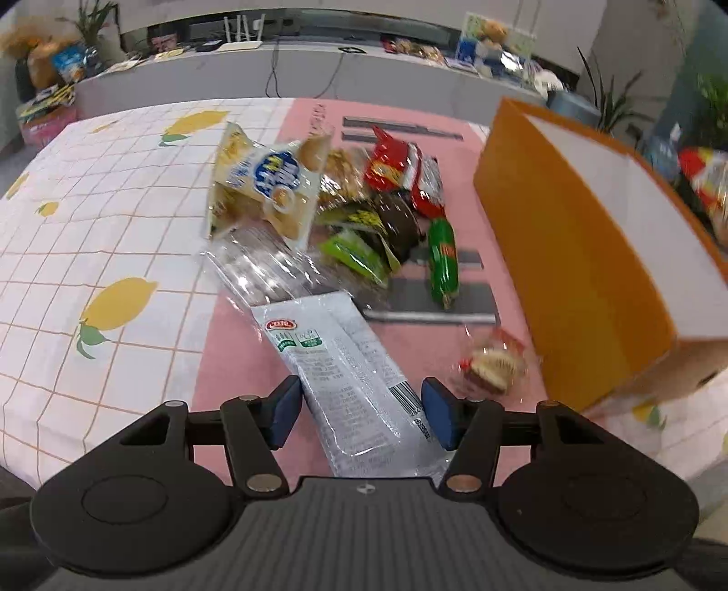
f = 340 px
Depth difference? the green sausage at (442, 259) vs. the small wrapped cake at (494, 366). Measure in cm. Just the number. 5.6
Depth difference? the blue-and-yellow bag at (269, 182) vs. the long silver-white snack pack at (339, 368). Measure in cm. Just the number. 7.8
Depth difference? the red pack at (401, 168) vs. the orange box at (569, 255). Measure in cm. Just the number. 9.0
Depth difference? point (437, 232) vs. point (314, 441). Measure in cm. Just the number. 9.2
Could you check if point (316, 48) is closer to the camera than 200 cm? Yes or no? Yes.
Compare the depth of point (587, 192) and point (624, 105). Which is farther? point (624, 105)
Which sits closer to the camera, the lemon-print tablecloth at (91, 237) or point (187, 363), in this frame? point (187, 363)
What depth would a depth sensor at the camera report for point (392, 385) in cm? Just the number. 15.1
